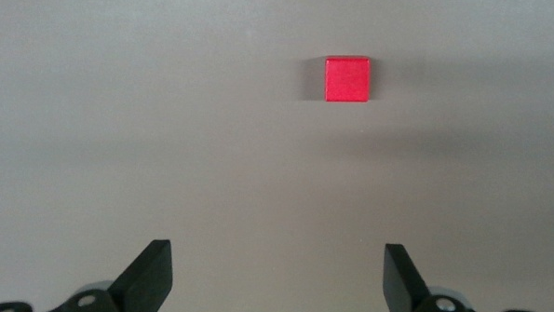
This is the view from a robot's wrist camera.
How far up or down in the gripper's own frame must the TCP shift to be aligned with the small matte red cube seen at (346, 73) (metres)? 0.103 m up.
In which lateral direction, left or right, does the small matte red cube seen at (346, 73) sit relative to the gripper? Right.
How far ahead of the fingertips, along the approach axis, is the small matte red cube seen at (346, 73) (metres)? 0.258 m.
